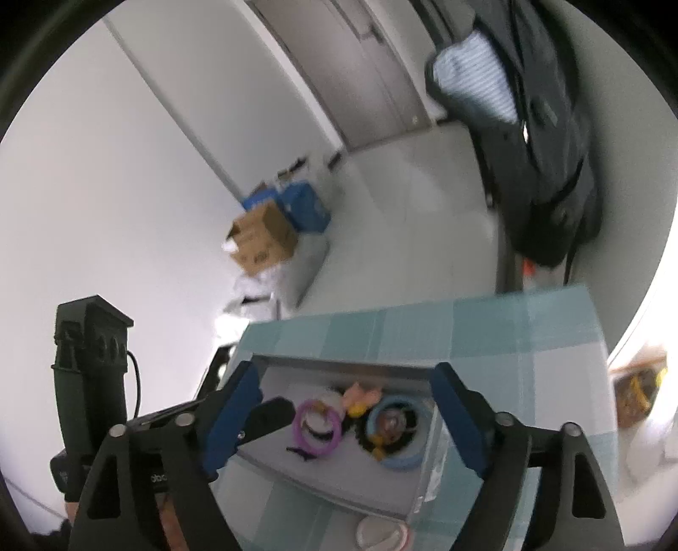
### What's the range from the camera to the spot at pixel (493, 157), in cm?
30.1 cm.

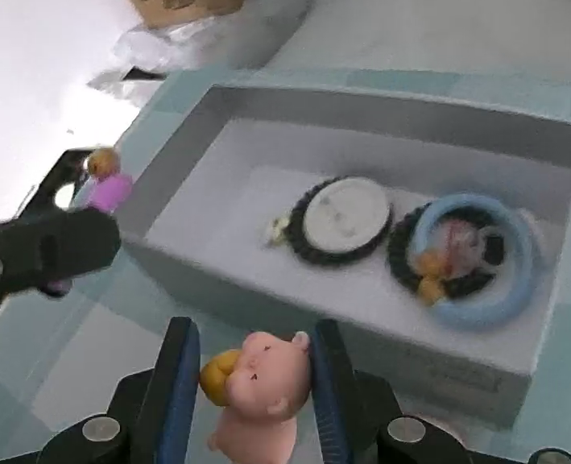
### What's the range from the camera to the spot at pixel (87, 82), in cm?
108.3 cm.

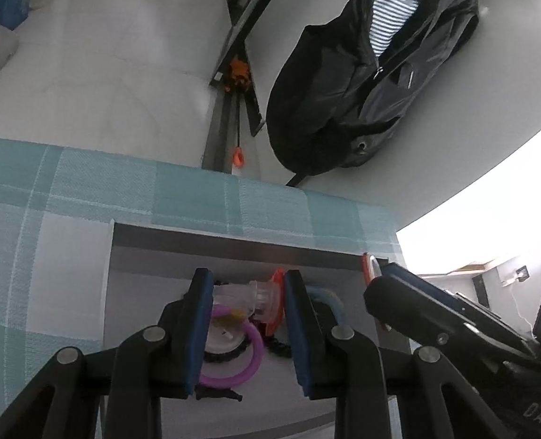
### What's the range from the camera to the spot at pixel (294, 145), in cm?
50.9 cm.

